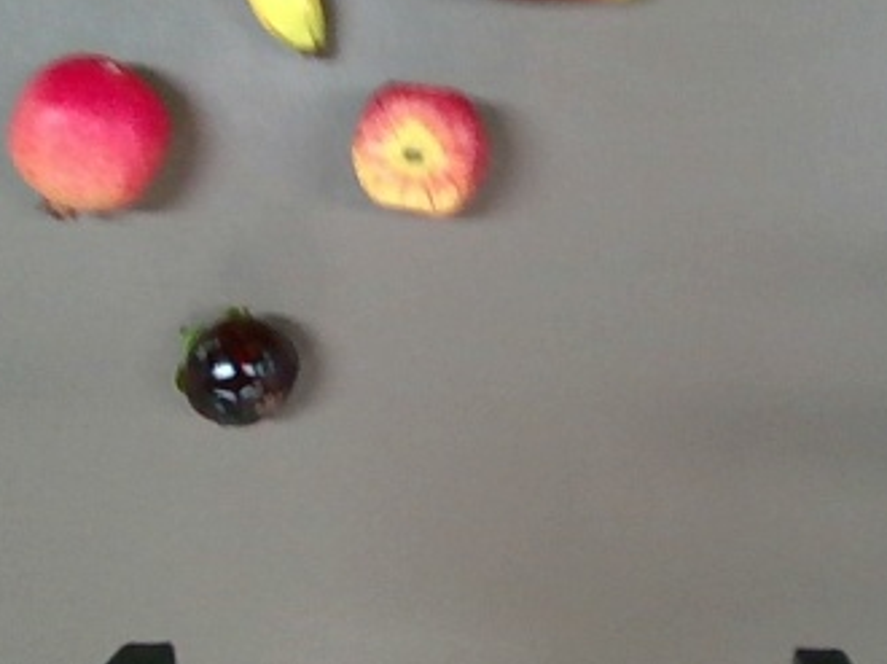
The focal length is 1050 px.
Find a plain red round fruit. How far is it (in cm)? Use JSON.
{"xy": [90, 122], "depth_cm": 51.0}
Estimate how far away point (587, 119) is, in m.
0.566
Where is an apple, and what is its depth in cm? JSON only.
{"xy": [417, 149], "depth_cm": 50.8}
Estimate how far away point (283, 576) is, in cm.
61.9
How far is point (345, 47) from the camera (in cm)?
56.2
